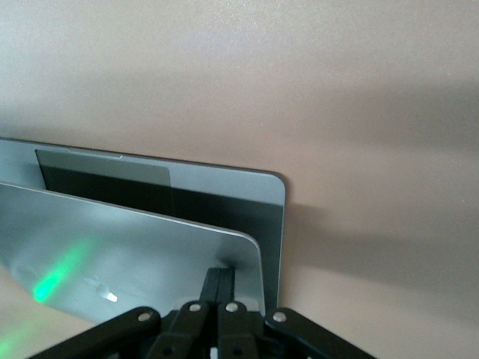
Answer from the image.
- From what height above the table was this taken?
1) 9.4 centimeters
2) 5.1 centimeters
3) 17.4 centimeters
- 3
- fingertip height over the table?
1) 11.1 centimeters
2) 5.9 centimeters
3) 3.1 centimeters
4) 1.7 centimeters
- 2
